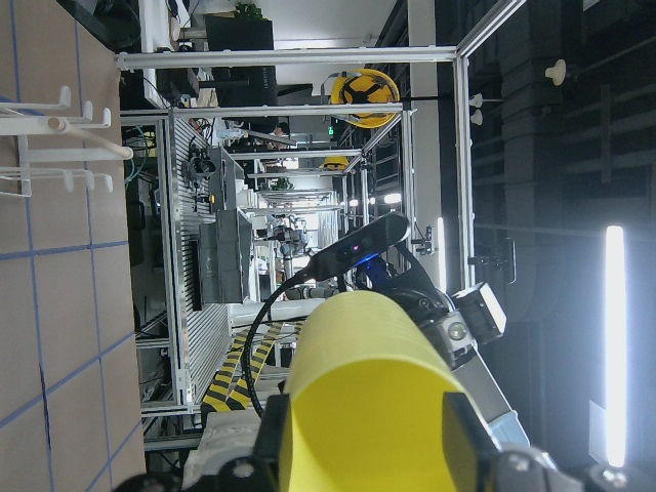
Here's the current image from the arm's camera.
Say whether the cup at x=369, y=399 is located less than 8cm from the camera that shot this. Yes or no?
no
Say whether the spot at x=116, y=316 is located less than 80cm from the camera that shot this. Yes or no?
no
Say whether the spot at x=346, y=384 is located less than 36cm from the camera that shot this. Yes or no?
yes
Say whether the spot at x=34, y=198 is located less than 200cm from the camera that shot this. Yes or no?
yes
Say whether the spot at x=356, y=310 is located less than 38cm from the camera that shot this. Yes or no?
yes
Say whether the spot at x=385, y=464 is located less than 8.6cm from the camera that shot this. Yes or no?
no
